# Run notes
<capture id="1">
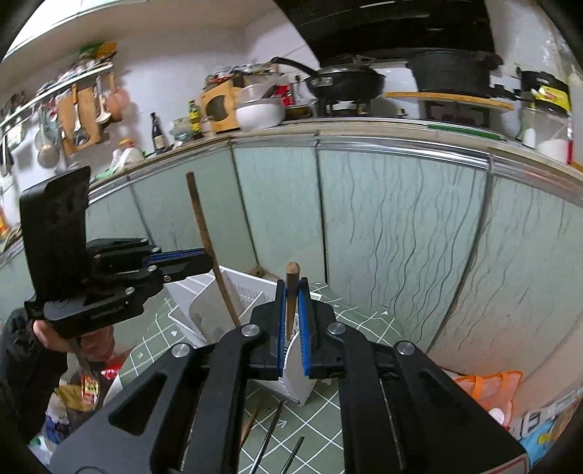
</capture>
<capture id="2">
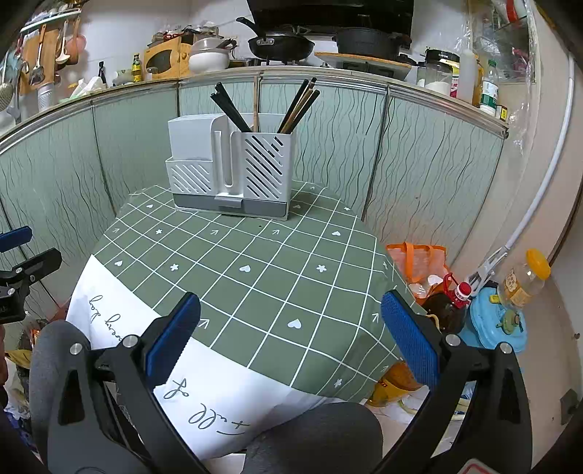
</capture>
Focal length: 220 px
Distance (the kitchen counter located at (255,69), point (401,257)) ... 82.9 cm
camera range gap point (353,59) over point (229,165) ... 30.6 cm
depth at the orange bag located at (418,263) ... 64.9 cm
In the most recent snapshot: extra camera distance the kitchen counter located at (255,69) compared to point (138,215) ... 25.8 cm
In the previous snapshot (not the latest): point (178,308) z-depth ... 32.9 cm
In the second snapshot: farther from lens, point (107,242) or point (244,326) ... point (107,242)
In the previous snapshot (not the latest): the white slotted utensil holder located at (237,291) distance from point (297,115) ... 79.2 cm
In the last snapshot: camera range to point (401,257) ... 64.1 cm
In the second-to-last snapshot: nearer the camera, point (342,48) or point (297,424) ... point (297,424)
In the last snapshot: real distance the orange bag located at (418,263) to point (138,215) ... 80.2 cm
